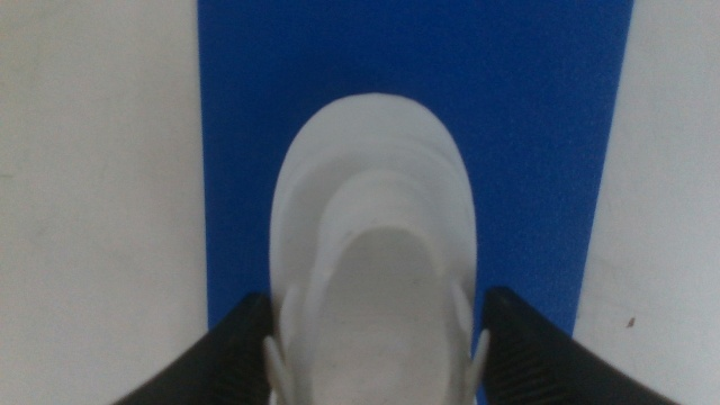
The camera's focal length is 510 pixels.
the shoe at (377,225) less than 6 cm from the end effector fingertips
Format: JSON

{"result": true}

